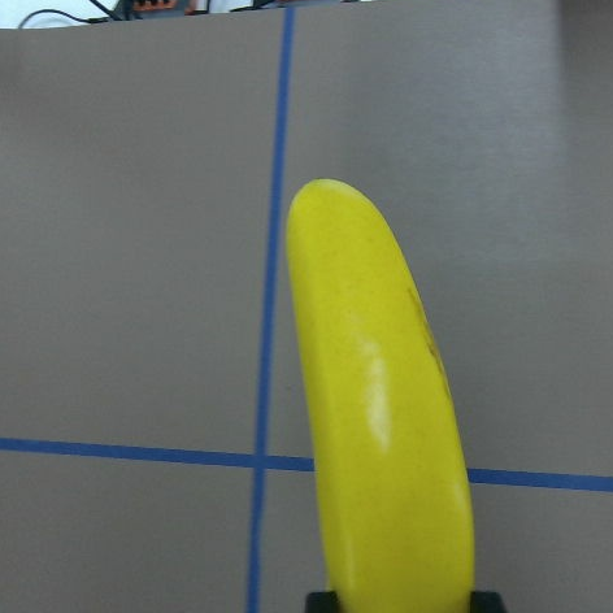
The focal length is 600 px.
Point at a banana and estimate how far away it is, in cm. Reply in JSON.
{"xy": [392, 486], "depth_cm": 14.6}
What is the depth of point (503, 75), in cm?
49.3
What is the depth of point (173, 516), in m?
0.475
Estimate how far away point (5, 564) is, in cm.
49.5
